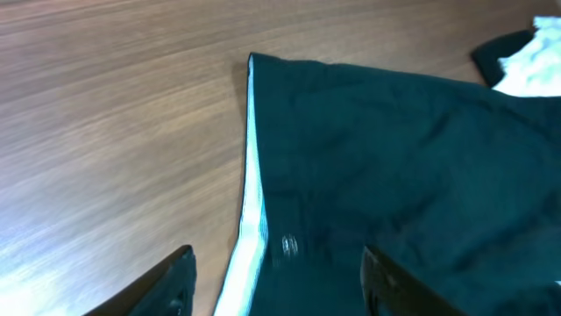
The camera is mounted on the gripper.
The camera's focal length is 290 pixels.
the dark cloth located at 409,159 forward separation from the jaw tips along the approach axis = 26.2 cm.
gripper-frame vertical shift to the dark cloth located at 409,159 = 9.1 cm down.
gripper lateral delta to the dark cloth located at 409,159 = 16.8 cm right.
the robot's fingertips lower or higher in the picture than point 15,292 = Higher.
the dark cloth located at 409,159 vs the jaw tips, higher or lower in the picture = Higher.
